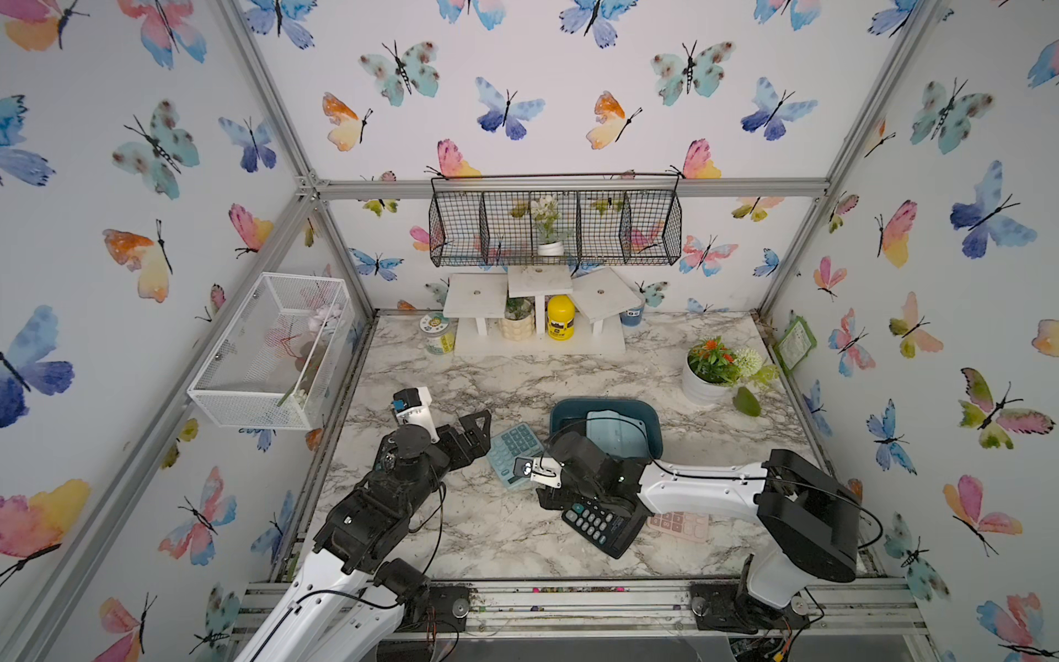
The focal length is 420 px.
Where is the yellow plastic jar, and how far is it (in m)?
(560, 308), 1.077 m
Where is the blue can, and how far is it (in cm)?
(632, 318), 117.4 cm
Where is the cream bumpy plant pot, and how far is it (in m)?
(519, 318), 1.130 m
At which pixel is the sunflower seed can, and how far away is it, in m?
(440, 331), 1.080 m
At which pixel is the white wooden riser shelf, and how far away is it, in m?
(553, 311), 1.087 m
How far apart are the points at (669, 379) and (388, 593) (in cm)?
77.9
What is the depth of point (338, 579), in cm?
46.1
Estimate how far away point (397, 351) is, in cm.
115.1
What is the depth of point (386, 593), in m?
0.634
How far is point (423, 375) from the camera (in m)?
1.092
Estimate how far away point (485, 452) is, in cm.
64.0
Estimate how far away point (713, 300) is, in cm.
122.9
